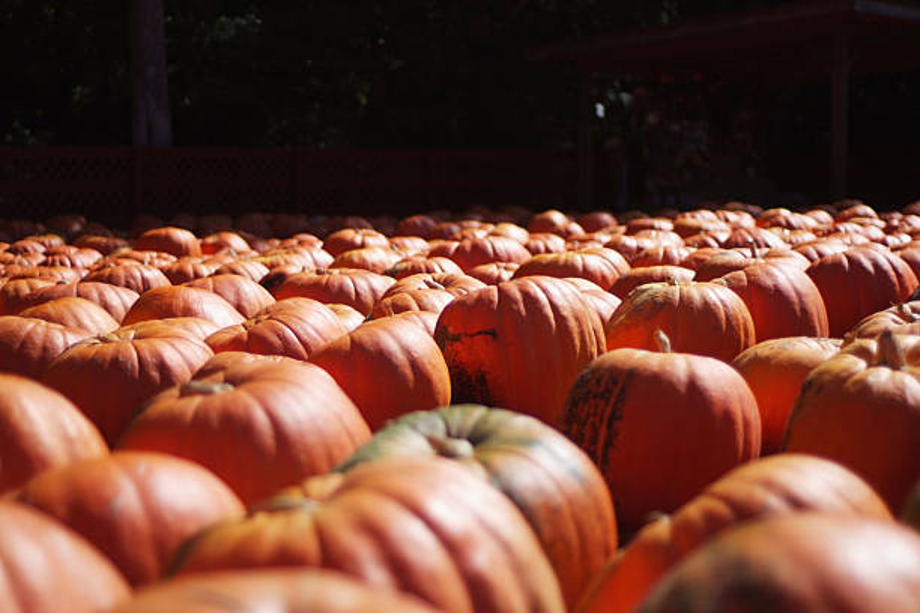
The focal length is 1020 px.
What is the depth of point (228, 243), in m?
7.29
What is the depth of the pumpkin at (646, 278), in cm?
466.4
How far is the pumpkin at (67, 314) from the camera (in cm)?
396.3
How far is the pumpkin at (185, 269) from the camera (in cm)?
537.9
